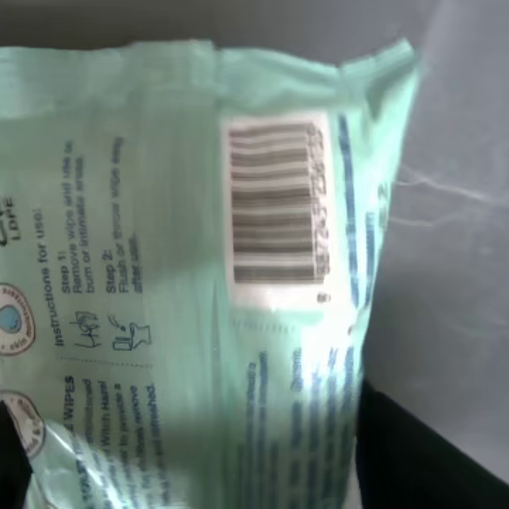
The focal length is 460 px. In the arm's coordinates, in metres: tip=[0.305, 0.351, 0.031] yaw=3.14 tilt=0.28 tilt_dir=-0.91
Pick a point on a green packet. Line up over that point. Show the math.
Green packet: at (192, 294)
Going straight down, the gripper lands at: (185, 418)
Error right in the image ≈ 0.004 m
Error up in the image ≈ 0.032 m
Image right, in the arm's axes = (cos(yaw), sin(yaw)) = (cos(3.14), sin(3.14)) = (-1.000, 0.002)
Image up, in the arm's axes = (-sin(yaw), cos(yaw)) = (-0.002, -1.000)
Move = error right * image right + error up * image up = 0.004 * (-1.000, 0.002) + 0.032 * (-0.002, -1.000) = (-0.004, -0.032) m
New position = tip + move = (0.305, 0.351) + (-0.004, -0.032) = (0.301, 0.319) m
Length of the move = sqrt((-0.004)^2 + (-0.032)^2) = 0.032 m
Lined up before moving (within 0.02 m)? 0.032 >= 0.02, so no
